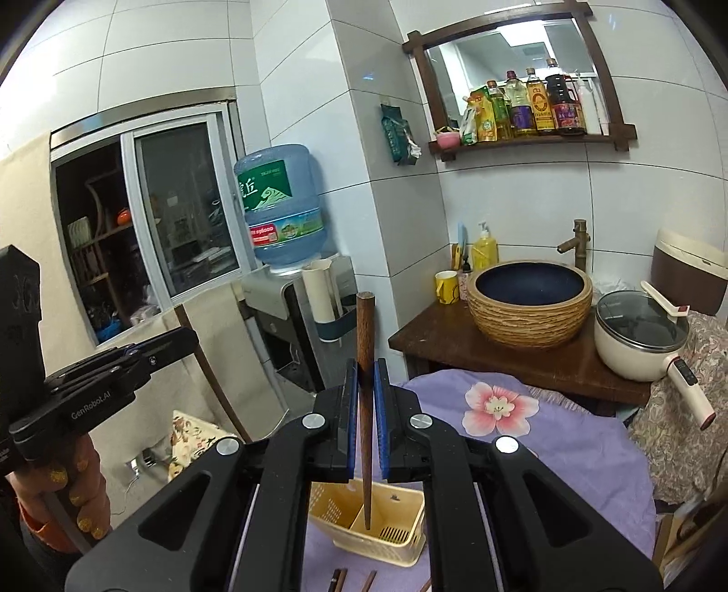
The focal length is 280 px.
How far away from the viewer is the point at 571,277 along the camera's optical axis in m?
0.677

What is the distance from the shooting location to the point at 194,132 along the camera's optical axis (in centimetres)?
82.5

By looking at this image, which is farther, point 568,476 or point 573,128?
point 573,128

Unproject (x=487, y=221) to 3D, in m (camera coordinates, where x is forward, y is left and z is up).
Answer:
(0.959, -0.465, 0.273)

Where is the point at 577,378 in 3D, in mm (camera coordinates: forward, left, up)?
(483, -490, -193)

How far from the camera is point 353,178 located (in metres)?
0.800

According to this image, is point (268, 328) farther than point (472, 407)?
Yes

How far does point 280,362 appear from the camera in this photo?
110.1 cm

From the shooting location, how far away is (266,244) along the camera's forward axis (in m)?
0.829

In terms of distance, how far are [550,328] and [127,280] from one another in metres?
1.419

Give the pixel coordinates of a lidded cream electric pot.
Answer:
(637, 337)

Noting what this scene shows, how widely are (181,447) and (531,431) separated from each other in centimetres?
79.1

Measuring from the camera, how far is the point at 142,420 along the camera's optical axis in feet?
2.348

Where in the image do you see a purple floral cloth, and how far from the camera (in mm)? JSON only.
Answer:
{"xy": [545, 437], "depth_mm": 377}

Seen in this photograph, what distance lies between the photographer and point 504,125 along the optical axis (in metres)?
0.693

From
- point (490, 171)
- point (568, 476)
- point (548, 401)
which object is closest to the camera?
point (568, 476)

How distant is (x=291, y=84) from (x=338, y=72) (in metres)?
0.261

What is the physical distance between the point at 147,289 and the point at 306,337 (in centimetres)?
71.4

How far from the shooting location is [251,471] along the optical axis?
2.44 inches
